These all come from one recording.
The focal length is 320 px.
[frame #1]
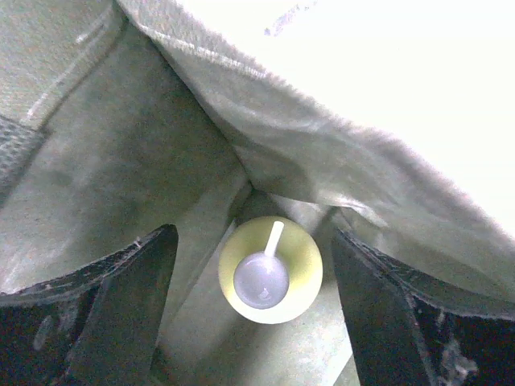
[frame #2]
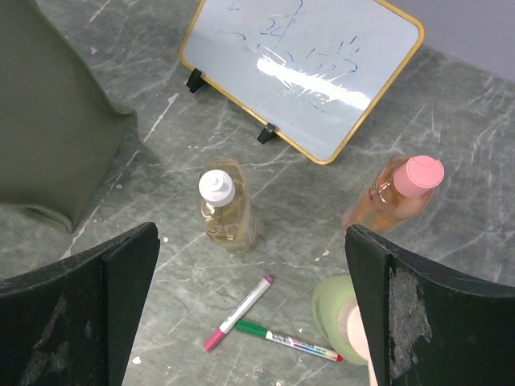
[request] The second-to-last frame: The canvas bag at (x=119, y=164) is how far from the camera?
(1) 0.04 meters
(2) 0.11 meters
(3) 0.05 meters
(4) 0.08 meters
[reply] (2) 0.11 meters
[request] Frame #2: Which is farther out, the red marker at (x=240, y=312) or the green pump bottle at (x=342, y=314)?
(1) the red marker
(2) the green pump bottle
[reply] (1) the red marker
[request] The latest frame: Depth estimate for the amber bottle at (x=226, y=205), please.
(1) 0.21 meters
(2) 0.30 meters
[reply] (2) 0.30 meters
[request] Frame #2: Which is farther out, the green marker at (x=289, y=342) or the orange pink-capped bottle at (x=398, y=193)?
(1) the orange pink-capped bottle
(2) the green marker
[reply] (2) the green marker
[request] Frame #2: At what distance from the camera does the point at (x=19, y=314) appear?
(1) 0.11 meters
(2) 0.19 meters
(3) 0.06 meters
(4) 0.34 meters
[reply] (3) 0.06 meters
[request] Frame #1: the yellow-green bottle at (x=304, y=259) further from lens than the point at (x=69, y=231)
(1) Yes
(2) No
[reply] (1) Yes
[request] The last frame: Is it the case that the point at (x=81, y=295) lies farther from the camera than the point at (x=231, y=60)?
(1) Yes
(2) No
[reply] (2) No
